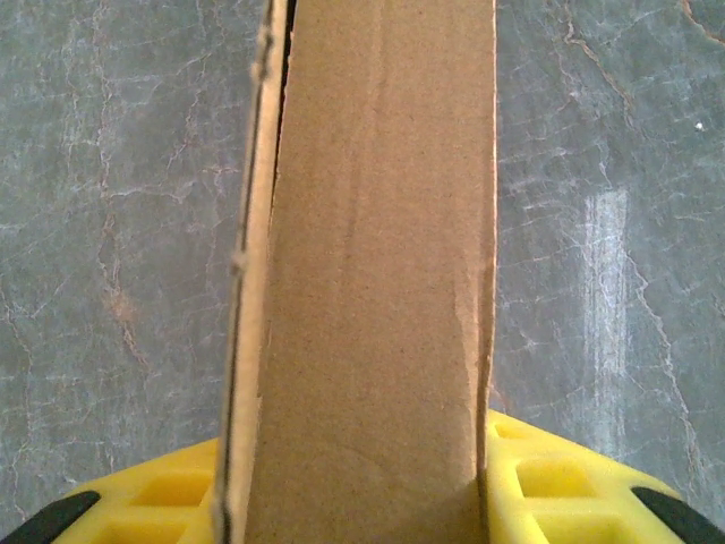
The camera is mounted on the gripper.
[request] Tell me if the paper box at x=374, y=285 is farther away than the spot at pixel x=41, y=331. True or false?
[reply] false
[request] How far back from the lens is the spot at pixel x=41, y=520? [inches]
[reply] about 2 inches
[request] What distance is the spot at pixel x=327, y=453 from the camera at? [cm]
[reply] about 7 centimeters
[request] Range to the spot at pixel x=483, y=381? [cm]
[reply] about 7 centimeters
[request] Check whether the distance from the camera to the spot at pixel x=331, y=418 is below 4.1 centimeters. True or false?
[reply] false
